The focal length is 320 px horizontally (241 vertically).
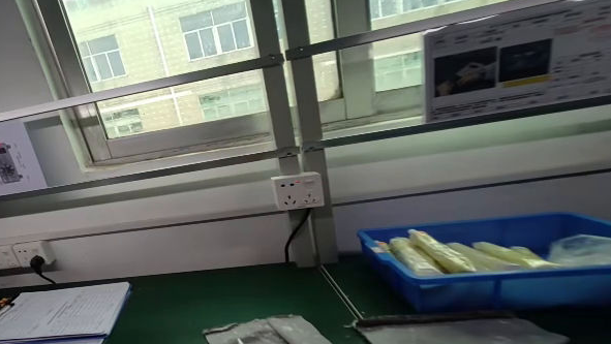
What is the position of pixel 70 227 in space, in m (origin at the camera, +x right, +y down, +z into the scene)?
(-0.567, 0.175, 0.667)

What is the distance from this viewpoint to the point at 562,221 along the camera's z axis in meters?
0.841

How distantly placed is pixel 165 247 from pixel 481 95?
0.738m

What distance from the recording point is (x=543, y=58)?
0.736 m

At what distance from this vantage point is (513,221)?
835 mm

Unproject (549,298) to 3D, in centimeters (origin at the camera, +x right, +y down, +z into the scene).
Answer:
(32.3, 24.5, 60.9)

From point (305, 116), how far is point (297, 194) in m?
0.201

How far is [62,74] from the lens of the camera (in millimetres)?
657

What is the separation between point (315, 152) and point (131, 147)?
428 millimetres

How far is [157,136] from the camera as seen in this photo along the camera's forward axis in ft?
2.460

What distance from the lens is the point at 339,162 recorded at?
73.3cm

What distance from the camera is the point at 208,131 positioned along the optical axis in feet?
2.573

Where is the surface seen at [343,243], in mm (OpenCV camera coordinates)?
(93, 246, 929)

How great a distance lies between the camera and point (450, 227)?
0.833 meters

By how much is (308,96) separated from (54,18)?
616mm

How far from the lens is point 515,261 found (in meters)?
0.688

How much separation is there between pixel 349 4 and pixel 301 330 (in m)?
0.821

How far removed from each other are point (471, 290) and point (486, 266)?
0.102m
